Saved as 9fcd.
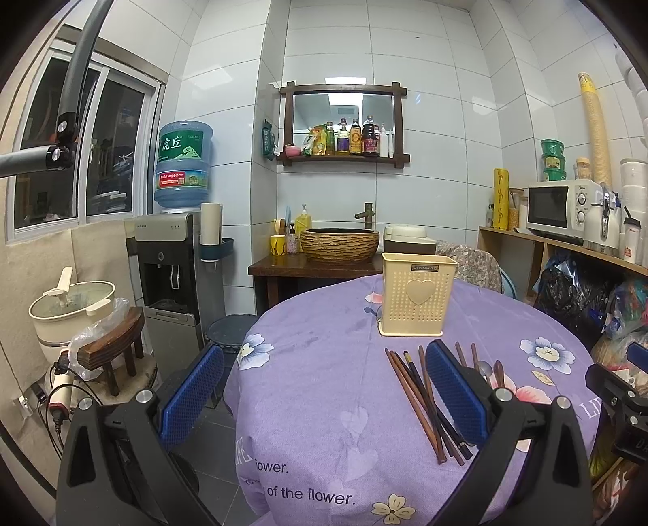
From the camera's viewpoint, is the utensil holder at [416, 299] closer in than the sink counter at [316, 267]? Yes.
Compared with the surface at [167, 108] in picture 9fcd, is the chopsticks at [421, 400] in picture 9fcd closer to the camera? Yes.
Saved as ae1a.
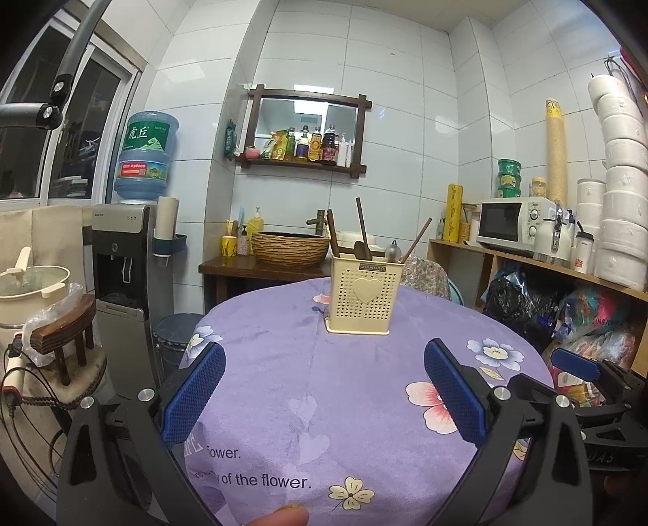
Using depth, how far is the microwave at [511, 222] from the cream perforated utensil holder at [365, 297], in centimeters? Just about 94.3 cm.
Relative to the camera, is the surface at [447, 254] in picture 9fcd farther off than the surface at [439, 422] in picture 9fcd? Yes.
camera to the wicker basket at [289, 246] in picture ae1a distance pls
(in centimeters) Its depth is about 105.1 cm.
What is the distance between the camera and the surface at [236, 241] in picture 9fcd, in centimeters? It's about 111.3 cm away.
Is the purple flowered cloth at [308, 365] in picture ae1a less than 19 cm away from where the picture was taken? No.
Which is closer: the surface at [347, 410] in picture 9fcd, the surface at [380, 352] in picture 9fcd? The surface at [347, 410] in picture 9fcd.
